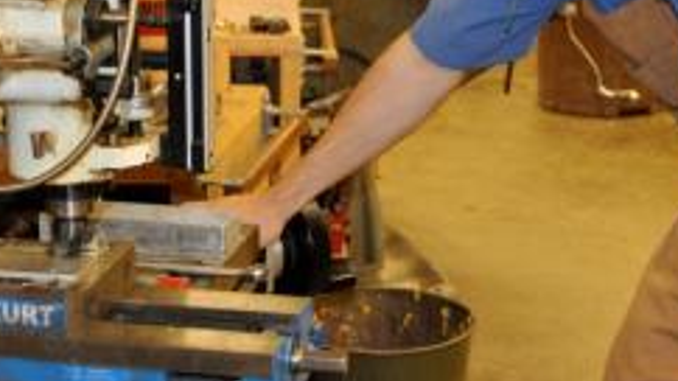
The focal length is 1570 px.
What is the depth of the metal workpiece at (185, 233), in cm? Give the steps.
Edge pixels: (97, 228), (255, 237)
Real size ≈ 14.2 cm
Size in pixels = √((255 - 97)² + (237 - 228)²) = 158 px
Distance from the camera = focal length × real size / size in pixels = 1570 × 14.2 / 158 = 141.1 cm
